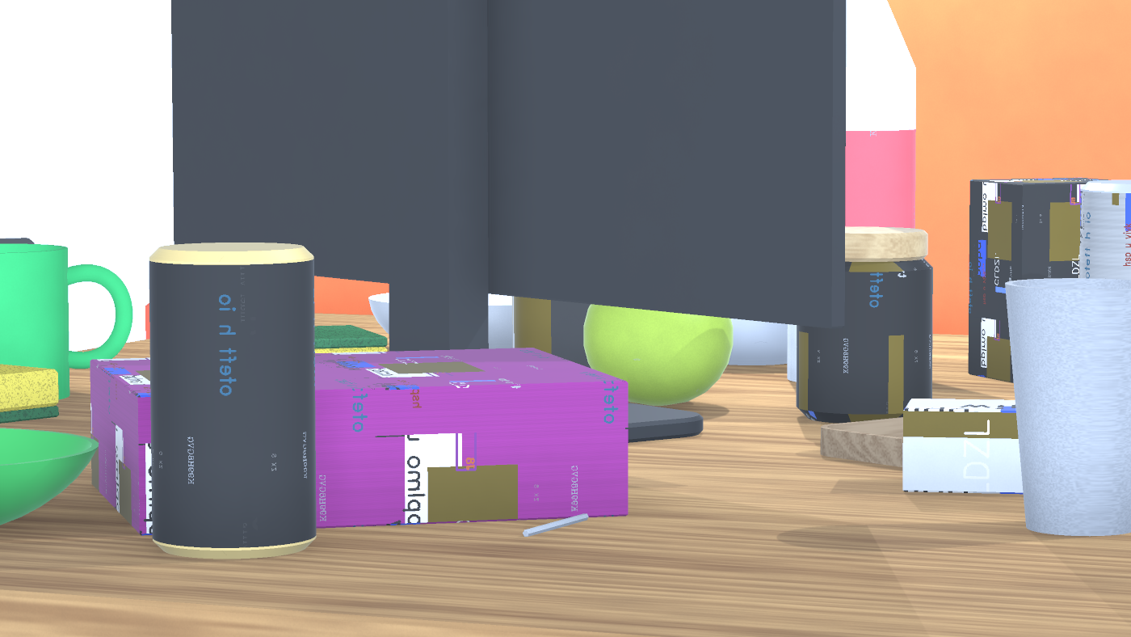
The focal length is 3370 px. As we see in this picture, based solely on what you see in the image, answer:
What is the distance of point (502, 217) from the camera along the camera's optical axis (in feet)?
5.715

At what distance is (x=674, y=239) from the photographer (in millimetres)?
1631

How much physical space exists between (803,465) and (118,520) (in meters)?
0.356

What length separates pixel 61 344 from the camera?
1.921 m

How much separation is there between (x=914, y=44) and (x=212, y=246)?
1.046 metres

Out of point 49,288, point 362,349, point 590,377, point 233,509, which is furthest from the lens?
point 362,349

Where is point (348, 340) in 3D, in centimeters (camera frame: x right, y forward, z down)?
(-13.1, 203.4, 1.3)

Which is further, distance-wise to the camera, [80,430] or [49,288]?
[49,288]

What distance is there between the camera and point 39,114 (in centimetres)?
558.7

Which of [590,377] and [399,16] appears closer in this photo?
[590,377]

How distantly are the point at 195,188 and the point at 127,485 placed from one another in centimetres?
57.1

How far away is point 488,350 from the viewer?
5.209 ft

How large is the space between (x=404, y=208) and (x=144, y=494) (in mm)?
402

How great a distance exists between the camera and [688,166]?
1619 millimetres

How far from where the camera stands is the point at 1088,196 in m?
1.916

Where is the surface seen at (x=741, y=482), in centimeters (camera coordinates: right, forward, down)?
(8.1, 156.1, 7.6)

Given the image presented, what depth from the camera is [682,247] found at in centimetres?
162.6
